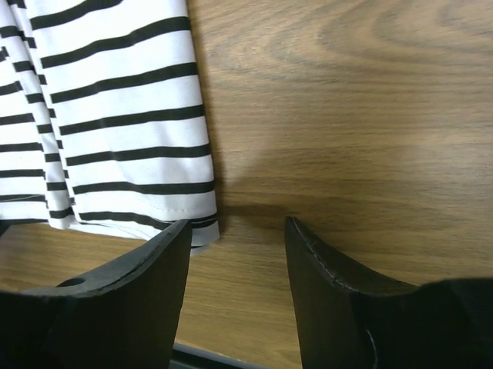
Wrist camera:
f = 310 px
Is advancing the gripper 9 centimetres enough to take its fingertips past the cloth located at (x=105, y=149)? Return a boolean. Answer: true
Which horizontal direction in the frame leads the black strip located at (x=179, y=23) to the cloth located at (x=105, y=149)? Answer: left
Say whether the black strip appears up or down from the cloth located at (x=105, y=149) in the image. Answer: up
